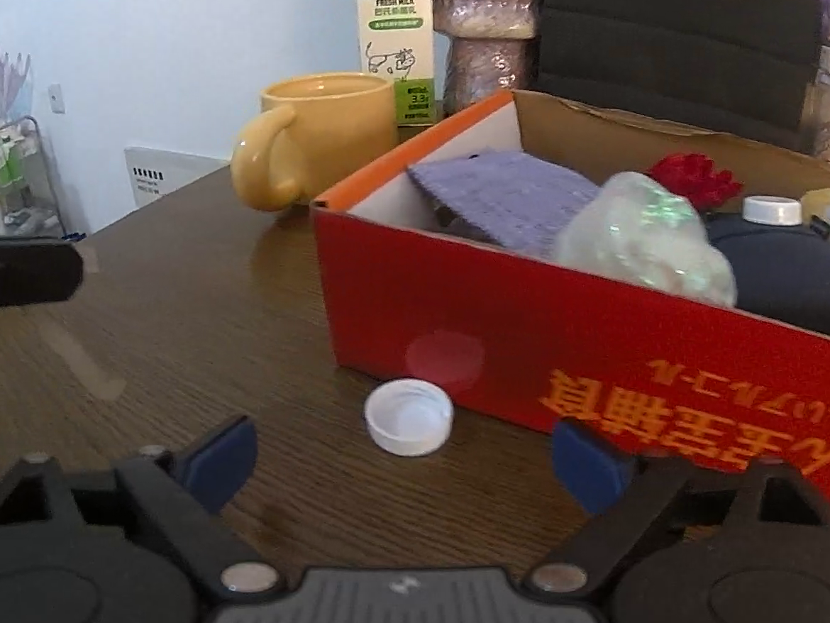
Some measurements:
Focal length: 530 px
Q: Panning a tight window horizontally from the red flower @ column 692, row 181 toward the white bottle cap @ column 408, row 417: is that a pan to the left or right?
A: left
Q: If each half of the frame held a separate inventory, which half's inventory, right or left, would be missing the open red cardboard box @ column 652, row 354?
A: left
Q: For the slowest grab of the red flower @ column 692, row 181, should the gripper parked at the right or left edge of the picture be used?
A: left
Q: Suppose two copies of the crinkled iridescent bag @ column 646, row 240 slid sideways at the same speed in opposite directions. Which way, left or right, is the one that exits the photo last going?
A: left
